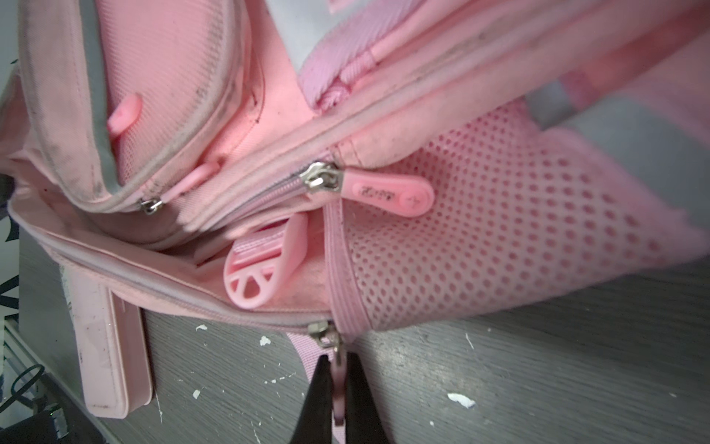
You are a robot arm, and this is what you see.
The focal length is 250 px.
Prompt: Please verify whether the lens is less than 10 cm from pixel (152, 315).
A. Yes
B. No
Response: B. No

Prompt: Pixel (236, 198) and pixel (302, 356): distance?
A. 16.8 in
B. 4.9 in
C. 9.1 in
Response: B. 4.9 in

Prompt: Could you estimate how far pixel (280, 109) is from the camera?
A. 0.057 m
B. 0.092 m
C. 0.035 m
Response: B. 0.092 m

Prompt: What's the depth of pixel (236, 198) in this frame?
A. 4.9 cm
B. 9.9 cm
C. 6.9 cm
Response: B. 9.9 cm

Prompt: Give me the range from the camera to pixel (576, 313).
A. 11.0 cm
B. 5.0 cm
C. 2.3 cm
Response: A. 11.0 cm

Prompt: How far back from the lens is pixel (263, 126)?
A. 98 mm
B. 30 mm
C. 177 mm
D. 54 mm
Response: A. 98 mm

